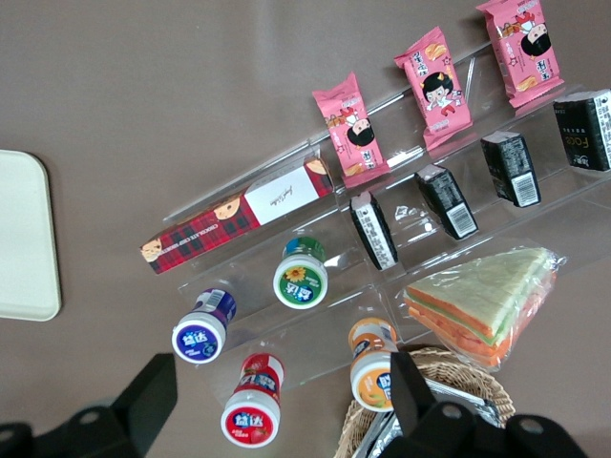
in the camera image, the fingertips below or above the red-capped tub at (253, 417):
above
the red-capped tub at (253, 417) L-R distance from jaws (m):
left: 0.04
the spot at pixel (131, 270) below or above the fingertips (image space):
above
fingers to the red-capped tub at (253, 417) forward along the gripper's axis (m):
0.17
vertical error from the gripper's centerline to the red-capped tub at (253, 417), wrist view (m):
down: 0.15
